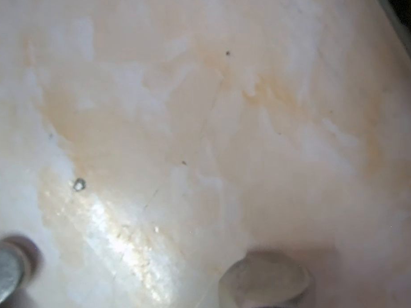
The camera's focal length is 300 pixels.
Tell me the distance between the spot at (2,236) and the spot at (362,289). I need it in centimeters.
~11.4 centimeters
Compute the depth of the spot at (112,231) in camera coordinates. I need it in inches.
~4.0 inches
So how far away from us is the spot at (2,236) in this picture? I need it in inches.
~4.2 inches
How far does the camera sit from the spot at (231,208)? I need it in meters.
~0.094 meters
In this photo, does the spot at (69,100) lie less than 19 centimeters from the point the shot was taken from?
yes
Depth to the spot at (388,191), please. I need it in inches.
~3.3 inches
